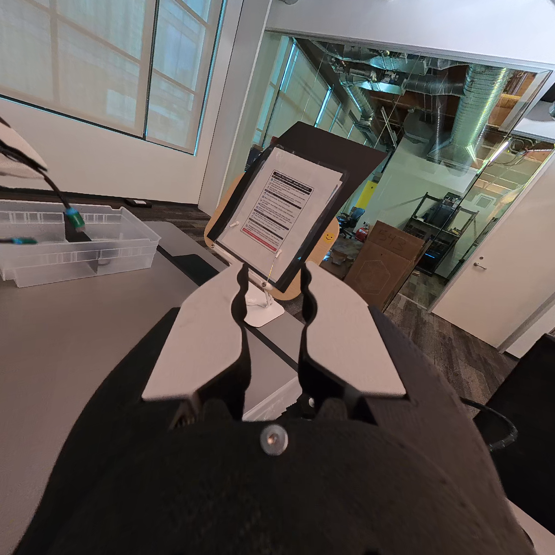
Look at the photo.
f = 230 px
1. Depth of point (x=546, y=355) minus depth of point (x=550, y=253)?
-223 centimeters
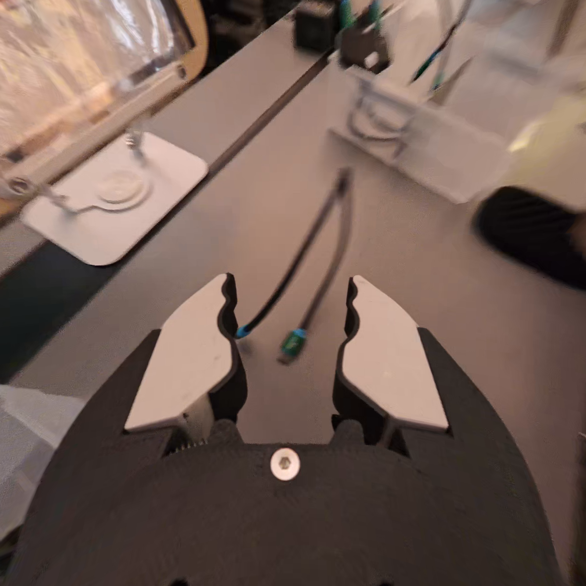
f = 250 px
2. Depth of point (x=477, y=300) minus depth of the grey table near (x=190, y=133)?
-9 centimeters
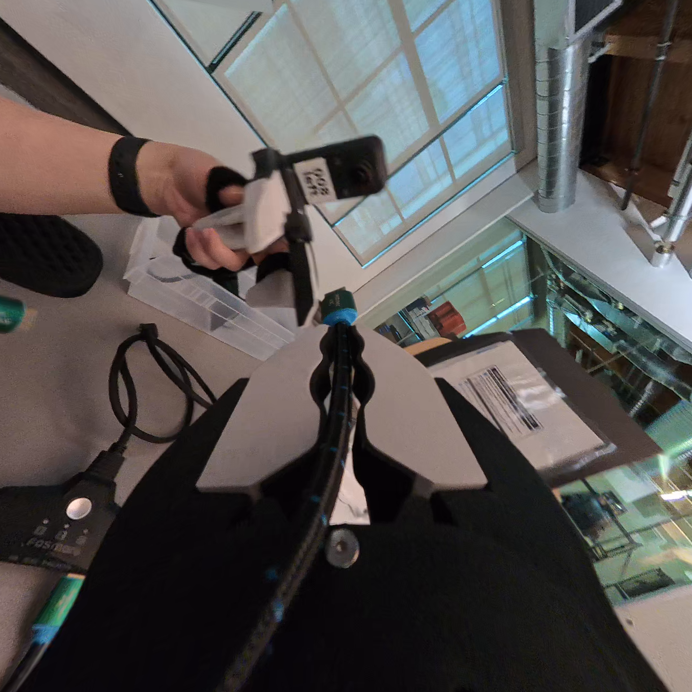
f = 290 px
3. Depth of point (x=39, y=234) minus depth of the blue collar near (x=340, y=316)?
19 centimeters
